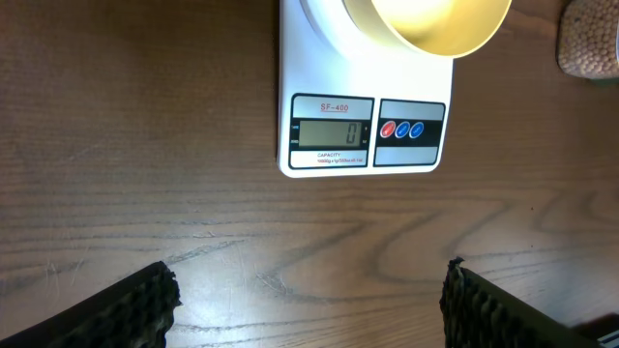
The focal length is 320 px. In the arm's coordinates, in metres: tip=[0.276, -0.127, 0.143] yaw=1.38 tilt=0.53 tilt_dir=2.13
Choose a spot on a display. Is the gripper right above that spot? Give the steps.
Display: at (321, 133)
Where the gripper would land: (230, 199)
Offset right in the image ≈ 0.065 m
Offset up in the image ≈ 0.050 m
Image right, in the arm's axes = (cos(yaw), sin(yaw)) = (cos(1.38), sin(1.38)) = (0.190, 0.982)
Image up, in the arm's axes = (-sin(yaw), cos(yaw)) = (-0.982, 0.190)
Move = offset right * image right + offset up * image up = 0.065 * (0.190, 0.982) + 0.050 * (-0.982, 0.190) = (-0.037, 0.073) m
Target = tip + move = (0.276, -0.127) + (-0.037, 0.073) = (0.239, -0.054) m
Length of the move = sqrt((-0.037)^2 + 0.073^2) = 0.082 m
Lined up (within 0.02 m)? 0.082 >= 0.02, so no
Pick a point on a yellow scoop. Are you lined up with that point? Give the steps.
Yellow scoop: at (443, 28)
Where the gripper would land: (230, 199)
Offset right in the image ≈ 0.145 m
Offset up in the image ≈ 0.128 m
Image right, in the arm's axes = (cos(yaw), sin(yaw)) = (cos(1.38), sin(1.38)) = (0.190, 0.982)
Image up, in the arm's axes = (-sin(yaw), cos(yaw)) = (-0.982, 0.190)
Move = offset right * image right + offset up * image up = 0.145 * (0.190, 0.982) + 0.128 * (-0.982, 0.190) = (-0.098, 0.167) m
Target = tip + move = (0.276, -0.127) + (-0.098, 0.167) = (0.178, 0.040) m
Length of the move = sqrt((-0.098)^2 + 0.167^2) = 0.194 m
Lined up (within 0.02 m)? 0.194 >= 0.02, so no
